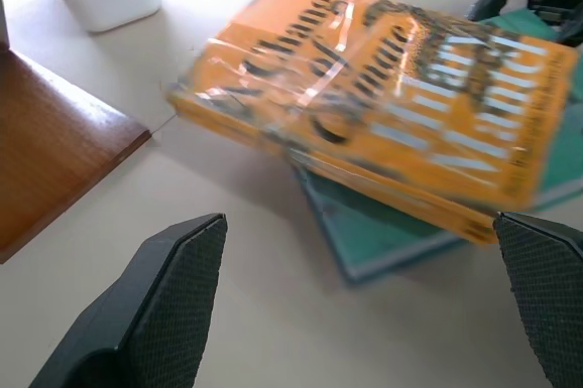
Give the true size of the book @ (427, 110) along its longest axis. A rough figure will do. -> 0.20 metres
